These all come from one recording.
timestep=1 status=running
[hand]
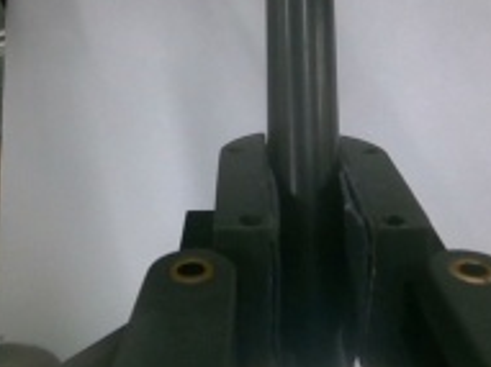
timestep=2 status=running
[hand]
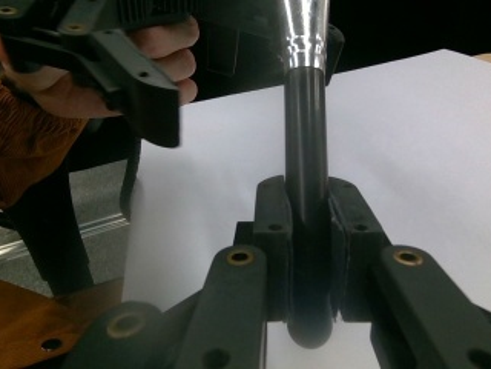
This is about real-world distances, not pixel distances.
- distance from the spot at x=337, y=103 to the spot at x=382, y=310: 39.2 centimetres
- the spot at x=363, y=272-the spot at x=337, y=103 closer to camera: The spot at x=363, y=272
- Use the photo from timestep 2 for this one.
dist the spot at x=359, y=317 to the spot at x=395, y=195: 21.8 centimetres
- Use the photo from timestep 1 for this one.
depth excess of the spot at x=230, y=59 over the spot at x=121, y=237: 4.2 centimetres
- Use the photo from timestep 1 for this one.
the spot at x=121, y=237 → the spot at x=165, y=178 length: 2.9 centimetres
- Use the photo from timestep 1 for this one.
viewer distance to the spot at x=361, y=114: 22.6 centimetres
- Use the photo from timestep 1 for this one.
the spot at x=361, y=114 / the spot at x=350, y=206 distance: 14.6 centimetres
